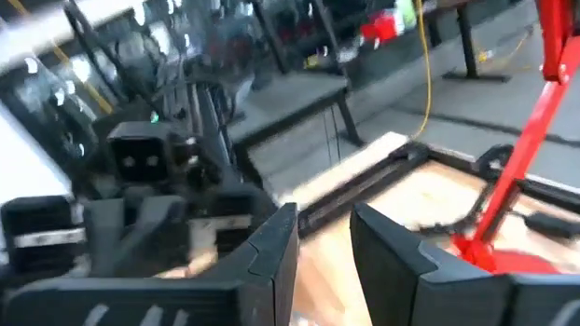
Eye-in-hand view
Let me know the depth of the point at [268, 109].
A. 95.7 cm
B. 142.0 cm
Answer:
A. 95.7 cm
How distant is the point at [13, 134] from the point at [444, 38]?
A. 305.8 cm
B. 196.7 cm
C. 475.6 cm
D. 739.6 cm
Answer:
C. 475.6 cm
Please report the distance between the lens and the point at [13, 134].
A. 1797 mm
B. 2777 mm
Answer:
B. 2777 mm
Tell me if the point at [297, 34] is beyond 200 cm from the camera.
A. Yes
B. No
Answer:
A. Yes
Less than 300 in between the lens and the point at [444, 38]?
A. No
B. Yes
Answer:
B. Yes
